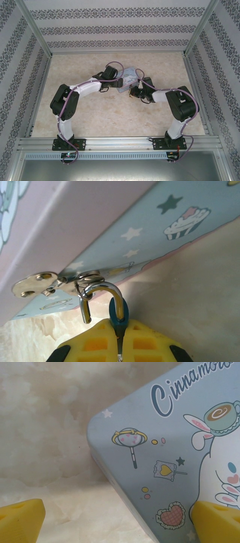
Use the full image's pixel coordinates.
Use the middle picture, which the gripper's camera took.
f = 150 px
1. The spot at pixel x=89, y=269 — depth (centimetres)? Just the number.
6.8
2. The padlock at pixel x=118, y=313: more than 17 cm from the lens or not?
no
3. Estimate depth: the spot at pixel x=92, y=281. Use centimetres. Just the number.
7.6
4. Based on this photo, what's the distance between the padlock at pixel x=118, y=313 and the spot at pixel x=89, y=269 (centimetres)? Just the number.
3.1
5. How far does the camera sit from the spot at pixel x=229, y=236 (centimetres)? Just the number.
6.9
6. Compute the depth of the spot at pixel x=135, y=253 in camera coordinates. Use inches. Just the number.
2.7
